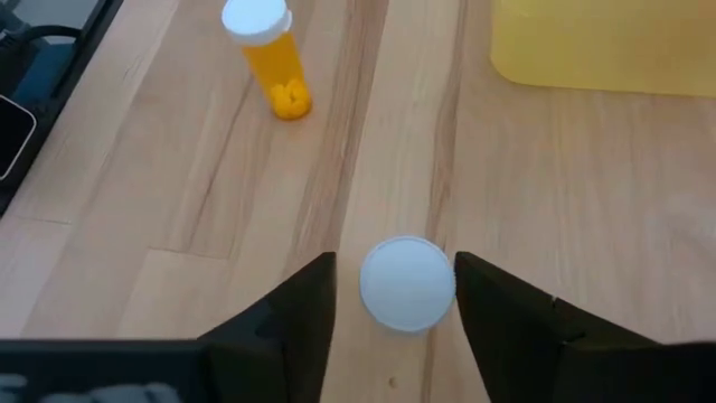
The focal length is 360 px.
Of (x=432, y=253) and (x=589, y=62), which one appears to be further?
(x=589, y=62)

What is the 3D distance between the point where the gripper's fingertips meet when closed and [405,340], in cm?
5.5

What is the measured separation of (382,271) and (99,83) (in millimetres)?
226

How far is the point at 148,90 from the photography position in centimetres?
21.4

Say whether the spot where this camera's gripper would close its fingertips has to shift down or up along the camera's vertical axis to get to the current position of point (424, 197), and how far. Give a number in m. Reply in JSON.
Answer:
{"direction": "up", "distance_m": 0.021}

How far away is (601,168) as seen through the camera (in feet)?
0.548

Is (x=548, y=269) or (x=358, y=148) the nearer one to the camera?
(x=548, y=269)

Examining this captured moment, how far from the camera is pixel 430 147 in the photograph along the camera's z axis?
0.592ft

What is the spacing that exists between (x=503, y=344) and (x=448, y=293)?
22 mm

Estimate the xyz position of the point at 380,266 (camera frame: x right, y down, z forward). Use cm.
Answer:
(0.6, 1.7, 9.9)

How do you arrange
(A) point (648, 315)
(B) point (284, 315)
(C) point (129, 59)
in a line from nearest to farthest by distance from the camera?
(B) point (284, 315) → (A) point (648, 315) → (C) point (129, 59)

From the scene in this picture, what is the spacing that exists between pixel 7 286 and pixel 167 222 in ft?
0.271

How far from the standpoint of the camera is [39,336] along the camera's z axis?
0.164 metres

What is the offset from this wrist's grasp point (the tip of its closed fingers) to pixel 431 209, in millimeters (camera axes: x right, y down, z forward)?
(23, -15, 59)

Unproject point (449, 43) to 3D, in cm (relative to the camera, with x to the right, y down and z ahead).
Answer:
(5.1, -9.1, 20.4)

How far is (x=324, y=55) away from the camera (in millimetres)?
210

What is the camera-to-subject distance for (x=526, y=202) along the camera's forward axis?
165mm

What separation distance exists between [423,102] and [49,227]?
0.205 m

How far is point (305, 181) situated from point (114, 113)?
128mm

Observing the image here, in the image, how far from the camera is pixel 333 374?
5.75 inches

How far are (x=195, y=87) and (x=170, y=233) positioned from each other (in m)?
0.089

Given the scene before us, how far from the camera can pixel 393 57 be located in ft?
0.670

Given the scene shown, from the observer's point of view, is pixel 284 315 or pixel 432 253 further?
pixel 432 253

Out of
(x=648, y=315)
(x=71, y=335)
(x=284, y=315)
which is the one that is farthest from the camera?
(x=71, y=335)

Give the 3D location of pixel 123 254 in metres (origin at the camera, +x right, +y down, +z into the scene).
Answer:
(-0.116, 0.025, 0.175)

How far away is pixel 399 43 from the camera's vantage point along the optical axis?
208 mm

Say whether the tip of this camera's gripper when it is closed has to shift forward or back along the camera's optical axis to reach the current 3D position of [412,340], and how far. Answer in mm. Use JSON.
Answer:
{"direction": "forward", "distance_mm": 39}
